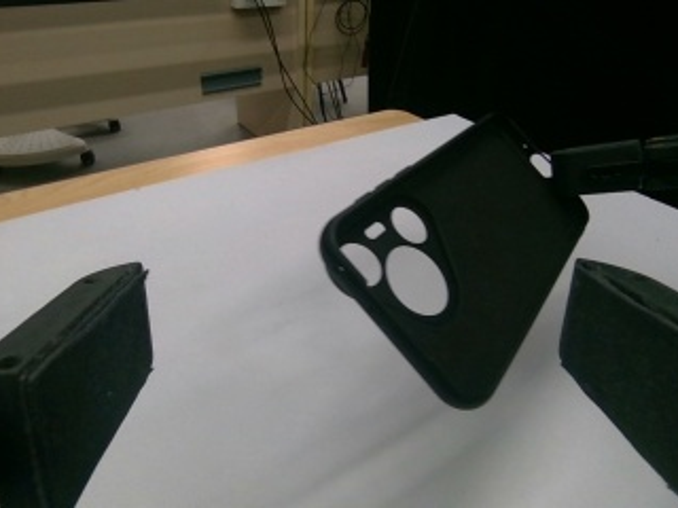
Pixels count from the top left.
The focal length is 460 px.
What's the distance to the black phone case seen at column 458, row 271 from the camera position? 7.3 inches
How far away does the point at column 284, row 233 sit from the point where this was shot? 14.3 inches
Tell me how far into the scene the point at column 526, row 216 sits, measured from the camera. 9.1 inches
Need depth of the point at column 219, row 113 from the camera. 87.2 inches
